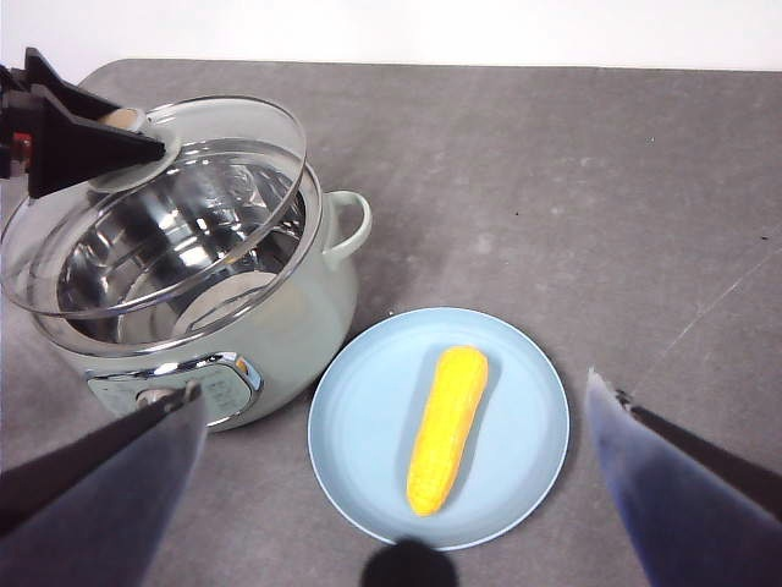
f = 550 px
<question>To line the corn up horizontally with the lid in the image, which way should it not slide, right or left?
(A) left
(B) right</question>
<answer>(B)</answer>
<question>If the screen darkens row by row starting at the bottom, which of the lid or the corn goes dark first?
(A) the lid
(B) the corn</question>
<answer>(B)</answer>
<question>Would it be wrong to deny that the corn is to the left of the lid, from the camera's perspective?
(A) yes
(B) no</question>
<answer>(B)</answer>
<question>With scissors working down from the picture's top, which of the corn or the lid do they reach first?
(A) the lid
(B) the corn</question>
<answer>(A)</answer>
